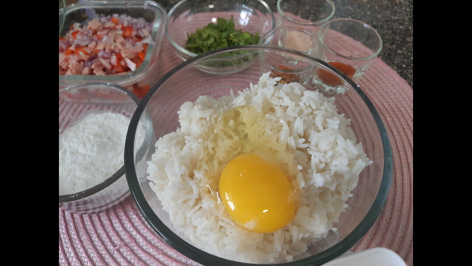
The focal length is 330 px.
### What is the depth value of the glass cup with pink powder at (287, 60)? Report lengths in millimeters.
300 mm

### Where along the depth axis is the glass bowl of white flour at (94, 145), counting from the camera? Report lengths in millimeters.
271 mm

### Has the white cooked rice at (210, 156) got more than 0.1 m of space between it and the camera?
yes

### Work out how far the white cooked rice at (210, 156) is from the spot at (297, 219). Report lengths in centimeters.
6.9 cm

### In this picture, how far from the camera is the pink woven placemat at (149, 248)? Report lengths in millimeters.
242 mm

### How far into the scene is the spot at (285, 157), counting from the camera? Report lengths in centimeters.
21.6 cm

